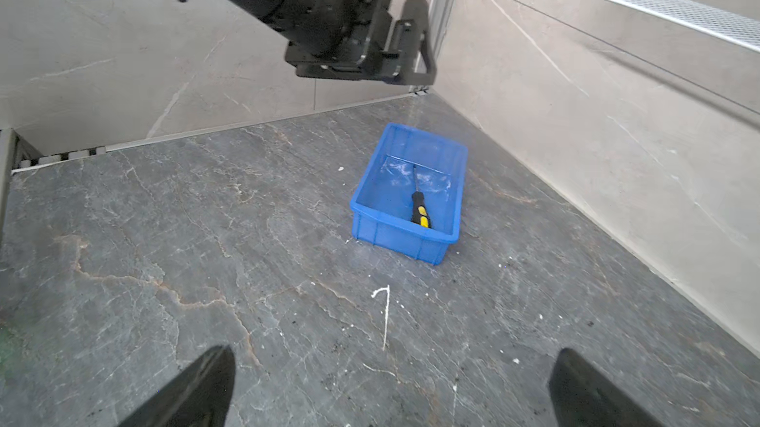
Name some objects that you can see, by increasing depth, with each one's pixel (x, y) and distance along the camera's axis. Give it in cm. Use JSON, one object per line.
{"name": "black yellow screwdriver", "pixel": [420, 216], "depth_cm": 45.3}
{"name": "blue plastic bin", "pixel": [381, 204], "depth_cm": 47.8}

